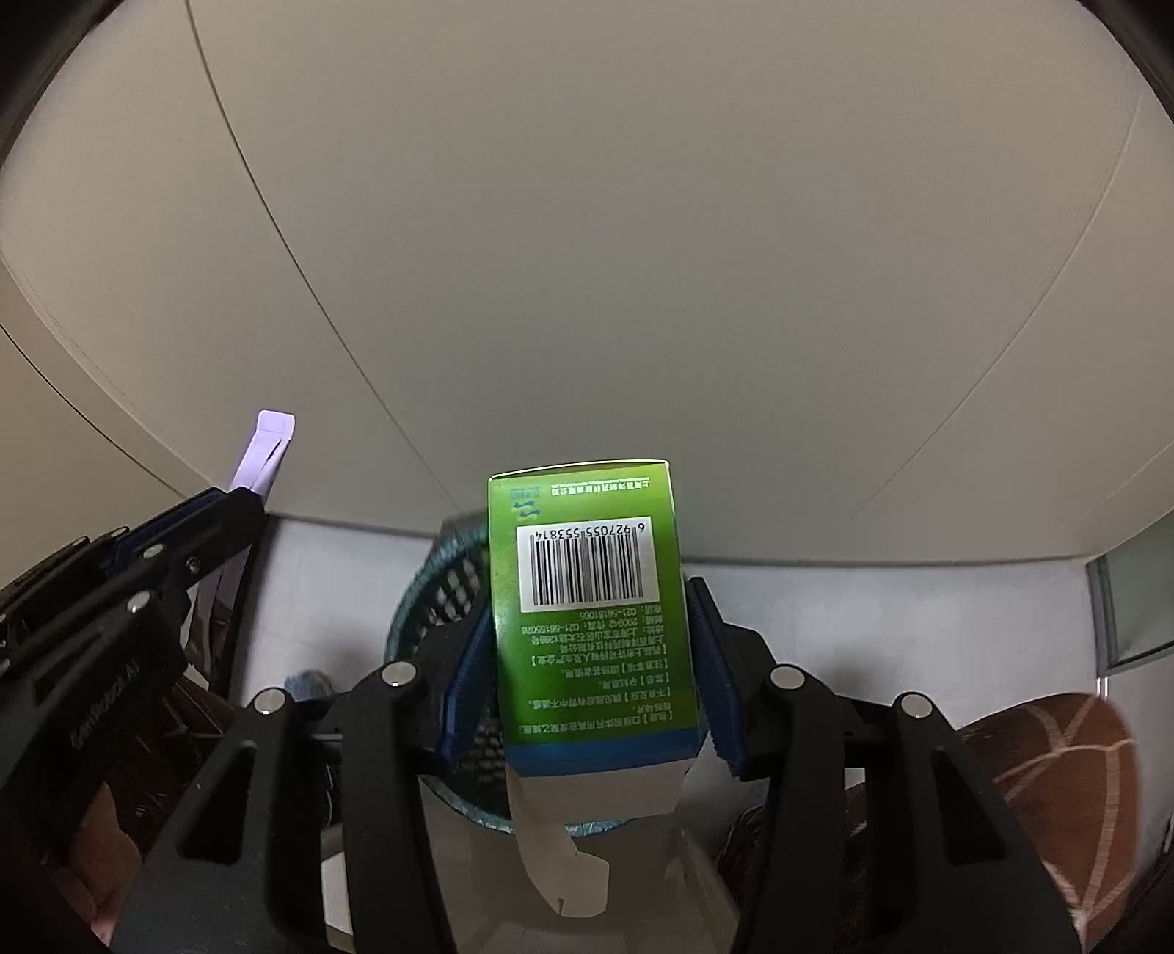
[request] Jaw opening for the green box, in cm? Leave out the unit.
[reply] 5
